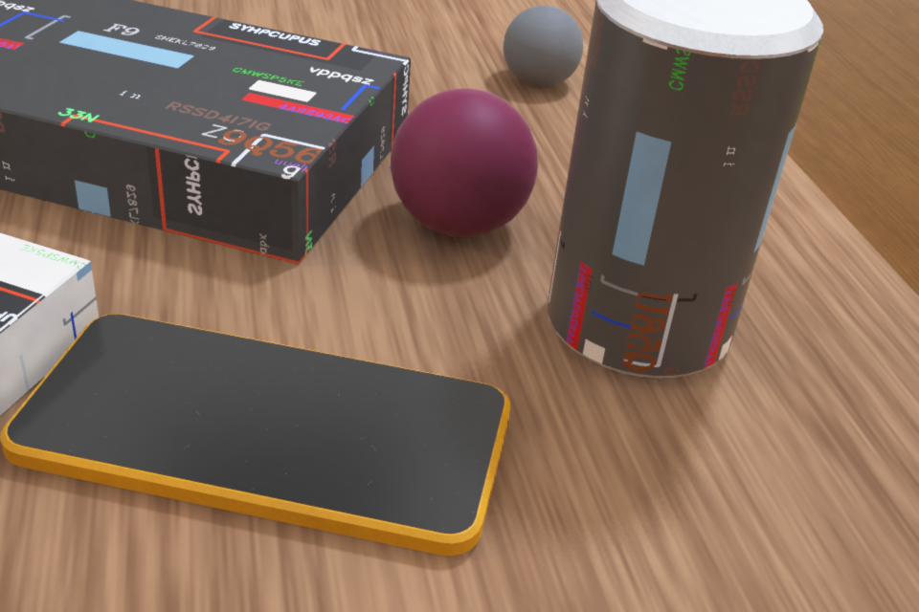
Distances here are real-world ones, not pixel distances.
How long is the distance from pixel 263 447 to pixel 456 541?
0.064 metres

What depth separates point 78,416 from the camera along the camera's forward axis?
0.313m

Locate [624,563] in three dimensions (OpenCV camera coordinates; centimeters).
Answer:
(4.6, 7.1, 29.5)

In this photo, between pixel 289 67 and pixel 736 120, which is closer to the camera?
pixel 736 120

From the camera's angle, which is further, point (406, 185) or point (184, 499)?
point (406, 185)

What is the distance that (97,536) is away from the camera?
288 millimetres

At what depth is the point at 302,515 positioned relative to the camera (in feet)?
0.960

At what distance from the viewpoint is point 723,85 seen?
293 mm

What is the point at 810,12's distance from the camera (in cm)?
30.7

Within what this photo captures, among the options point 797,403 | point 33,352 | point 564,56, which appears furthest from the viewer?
point 564,56

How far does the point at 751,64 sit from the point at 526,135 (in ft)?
0.399

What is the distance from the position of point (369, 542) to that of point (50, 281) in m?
0.130

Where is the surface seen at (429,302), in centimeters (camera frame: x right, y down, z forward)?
(-1.1, -0.1, 38.6)

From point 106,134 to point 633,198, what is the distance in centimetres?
19.7

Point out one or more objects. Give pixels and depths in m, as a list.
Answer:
- ball [463,163]: 0.384 m

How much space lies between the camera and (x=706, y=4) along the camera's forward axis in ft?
1.004

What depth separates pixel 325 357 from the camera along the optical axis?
0.344m

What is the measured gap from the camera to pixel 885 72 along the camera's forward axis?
237.4cm
